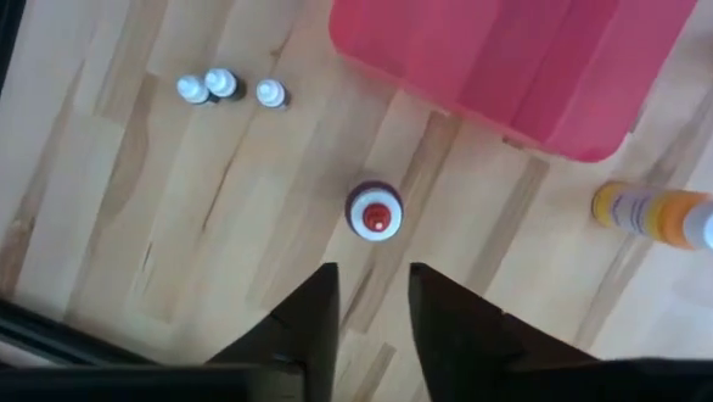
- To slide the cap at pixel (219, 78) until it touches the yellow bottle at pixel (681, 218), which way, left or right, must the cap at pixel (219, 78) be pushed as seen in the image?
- right
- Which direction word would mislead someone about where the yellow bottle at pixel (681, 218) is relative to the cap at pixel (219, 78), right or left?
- left
